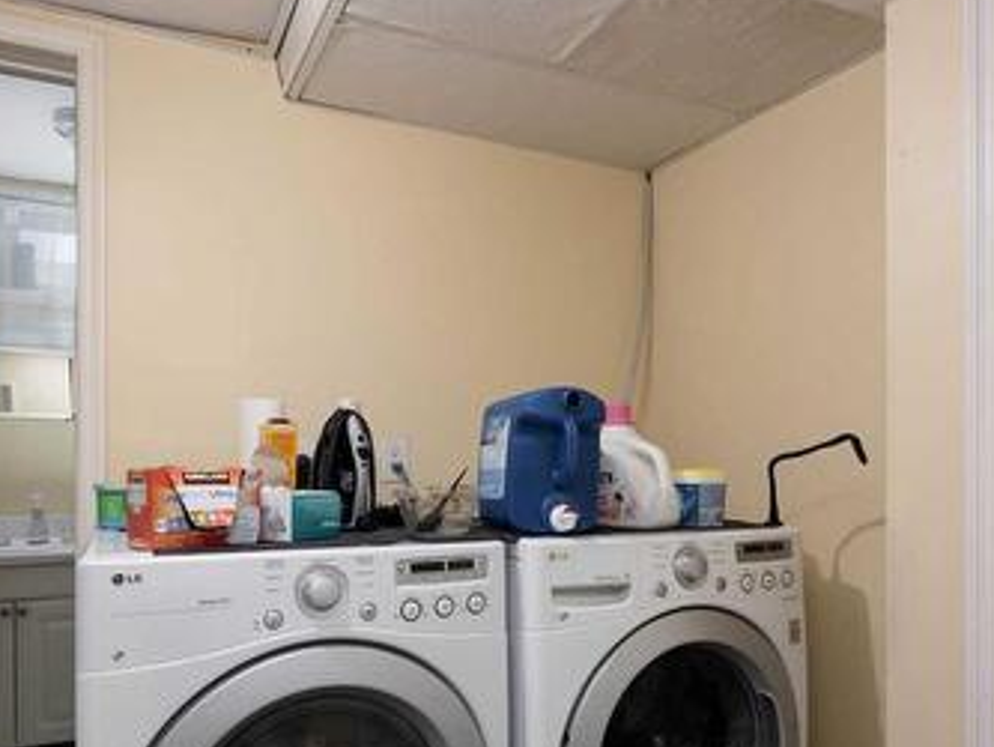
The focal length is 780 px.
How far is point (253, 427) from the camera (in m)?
1.746
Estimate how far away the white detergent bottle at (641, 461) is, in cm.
163.4
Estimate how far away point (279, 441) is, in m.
1.584
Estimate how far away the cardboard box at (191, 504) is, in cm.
127.8
